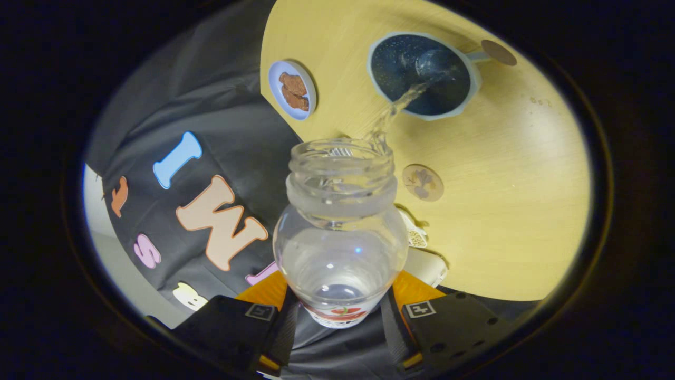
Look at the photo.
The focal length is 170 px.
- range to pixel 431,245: 419 millimetres
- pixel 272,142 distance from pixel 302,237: 673 millimetres
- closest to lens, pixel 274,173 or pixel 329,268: pixel 329,268
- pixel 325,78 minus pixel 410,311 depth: 198 millimetres
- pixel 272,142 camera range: 632 millimetres
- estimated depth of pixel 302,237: 76 millimetres
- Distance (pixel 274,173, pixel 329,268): 638 millimetres
